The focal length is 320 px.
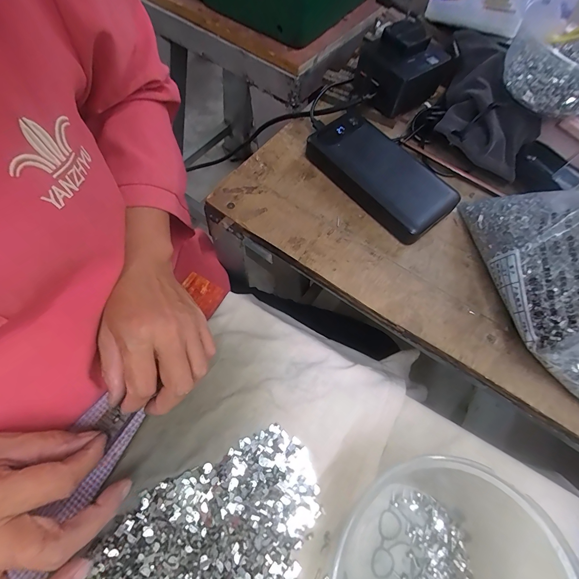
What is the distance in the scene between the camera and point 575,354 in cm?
21.9

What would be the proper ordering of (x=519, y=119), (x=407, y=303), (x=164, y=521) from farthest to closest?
(x=519, y=119)
(x=407, y=303)
(x=164, y=521)

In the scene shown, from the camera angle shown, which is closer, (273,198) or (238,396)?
(238,396)

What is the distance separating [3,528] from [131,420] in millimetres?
94

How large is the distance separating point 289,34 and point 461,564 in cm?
64.9

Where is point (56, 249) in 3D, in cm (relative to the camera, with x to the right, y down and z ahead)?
(-13.3, -2.3, 18.2)

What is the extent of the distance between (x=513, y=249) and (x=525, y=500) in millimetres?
178

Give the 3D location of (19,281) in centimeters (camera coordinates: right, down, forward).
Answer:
(-15.0, -0.4, 17.8)

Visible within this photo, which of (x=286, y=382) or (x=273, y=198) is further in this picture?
(x=273, y=198)

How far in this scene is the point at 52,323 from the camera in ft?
0.744

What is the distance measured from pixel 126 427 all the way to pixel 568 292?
348 millimetres

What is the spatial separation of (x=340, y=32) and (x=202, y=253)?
47.2cm

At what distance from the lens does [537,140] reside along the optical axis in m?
0.342

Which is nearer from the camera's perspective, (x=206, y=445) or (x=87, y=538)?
(x=87, y=538)

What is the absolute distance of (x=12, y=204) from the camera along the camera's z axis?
0.157 m

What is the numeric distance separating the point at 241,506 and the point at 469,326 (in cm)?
23.4

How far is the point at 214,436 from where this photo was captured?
0.833ft

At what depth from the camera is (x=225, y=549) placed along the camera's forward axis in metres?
0.215

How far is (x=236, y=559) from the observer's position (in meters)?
0.214

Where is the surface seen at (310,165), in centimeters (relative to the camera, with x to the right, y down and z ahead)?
(2.3, -13.7, 35.3)

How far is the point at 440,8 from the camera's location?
1.318ft

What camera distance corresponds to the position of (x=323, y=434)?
259 mm

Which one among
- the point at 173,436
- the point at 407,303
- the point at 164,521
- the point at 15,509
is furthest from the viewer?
the point at 407,303
